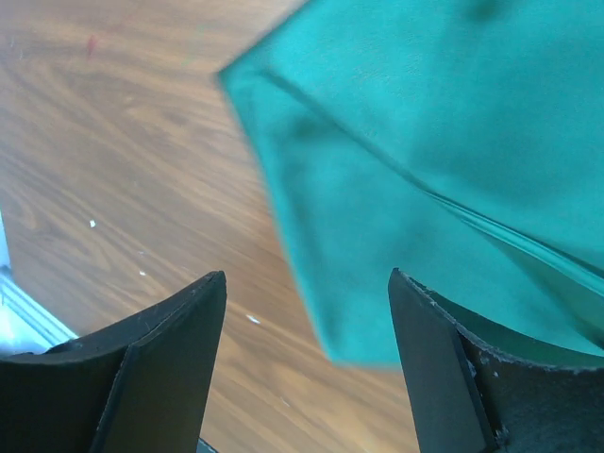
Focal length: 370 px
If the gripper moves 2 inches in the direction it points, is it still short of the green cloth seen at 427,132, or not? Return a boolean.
True
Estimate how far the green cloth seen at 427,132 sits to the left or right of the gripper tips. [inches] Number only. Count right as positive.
+2.7
